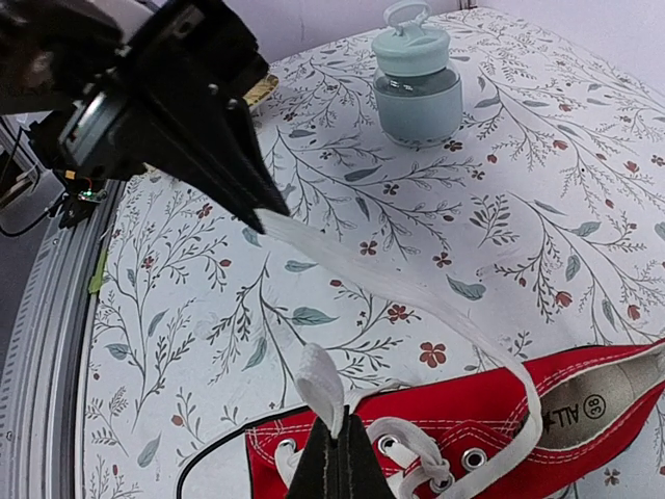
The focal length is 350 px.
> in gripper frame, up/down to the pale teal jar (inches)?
Up by 3.9 inches.
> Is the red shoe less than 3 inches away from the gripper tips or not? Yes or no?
No.
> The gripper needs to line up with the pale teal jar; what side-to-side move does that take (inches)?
Right by 2.6 inches.
